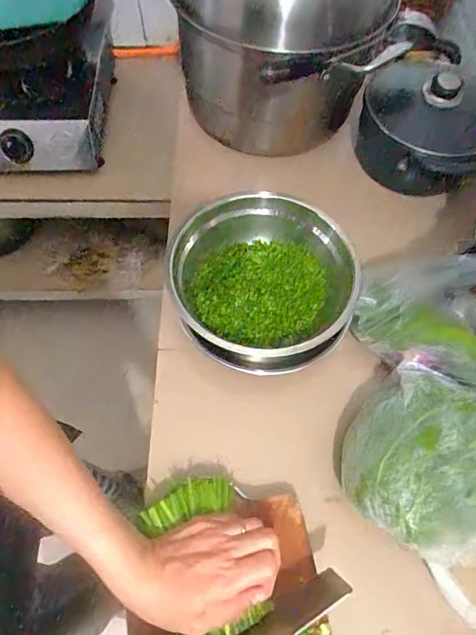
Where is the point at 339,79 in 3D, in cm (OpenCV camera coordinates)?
(12.9, -30.3, 54.6)

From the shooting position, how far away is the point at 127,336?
4.408 ft

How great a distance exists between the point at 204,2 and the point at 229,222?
0.928 feet

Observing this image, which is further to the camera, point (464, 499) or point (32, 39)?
point (32, 39)

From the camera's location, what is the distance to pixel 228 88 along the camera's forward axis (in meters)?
0.596

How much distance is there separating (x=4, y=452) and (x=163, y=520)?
16.7cm

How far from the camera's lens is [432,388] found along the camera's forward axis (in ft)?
1.429

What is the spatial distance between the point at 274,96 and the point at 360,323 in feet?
1.015

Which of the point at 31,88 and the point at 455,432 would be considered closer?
the point at 455,432

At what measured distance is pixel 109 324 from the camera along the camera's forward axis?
1350mm

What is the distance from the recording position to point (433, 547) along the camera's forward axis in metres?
0.377

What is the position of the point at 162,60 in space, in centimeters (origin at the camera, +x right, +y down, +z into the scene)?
(-16.1, -54.7, 91.4)

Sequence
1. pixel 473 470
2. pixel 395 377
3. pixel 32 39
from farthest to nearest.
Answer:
pixel 32 39, pixel 395 377, pixel 473 470

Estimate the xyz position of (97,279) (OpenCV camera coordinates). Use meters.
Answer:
(-0.377, -0.102, 1.153)

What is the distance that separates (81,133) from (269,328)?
0.556 m

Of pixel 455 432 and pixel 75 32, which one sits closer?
pixel 455 432

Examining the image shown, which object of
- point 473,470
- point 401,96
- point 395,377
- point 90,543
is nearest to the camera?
point 90,543

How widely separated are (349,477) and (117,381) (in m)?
1.045

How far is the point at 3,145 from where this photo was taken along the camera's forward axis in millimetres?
800

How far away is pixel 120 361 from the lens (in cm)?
134.9

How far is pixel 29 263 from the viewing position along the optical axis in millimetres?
1159

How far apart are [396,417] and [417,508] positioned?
3.09 inches

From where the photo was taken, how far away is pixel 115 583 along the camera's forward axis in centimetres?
34.6
